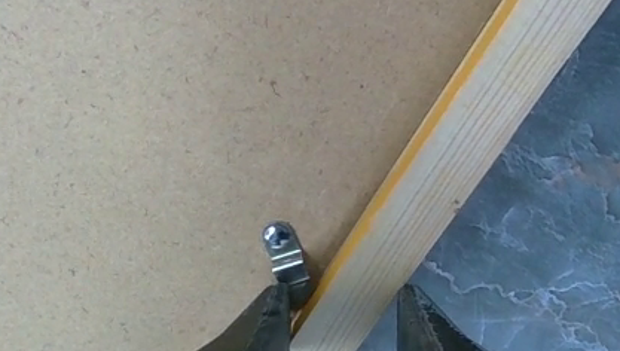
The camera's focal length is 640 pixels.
**Question:** How far does the small metal clip at x=284, y=253 lie from the point of view of this shot?
**Answer:** I'd say 15.5cm.

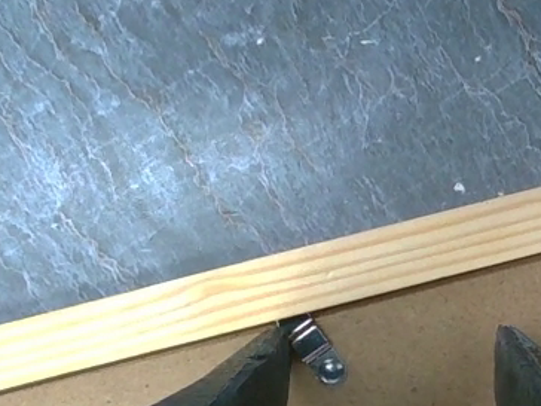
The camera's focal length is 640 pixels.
**Question:** How far does the surface at x=192, y=232 lie from the point of view of this shot?
**Answer:** I'd say 17.1cm.

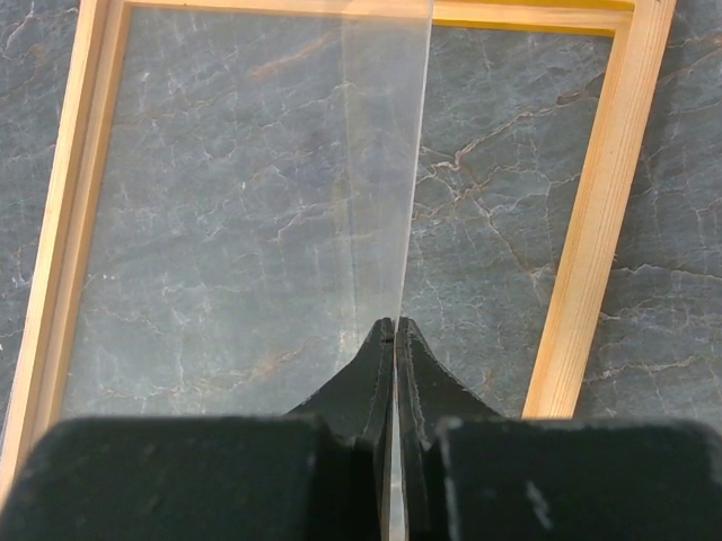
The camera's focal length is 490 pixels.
**Question:** How far does the pane at x=387, y=170 lie from the point of view of this shot?
**Answer:** I'd say 25.2cm.

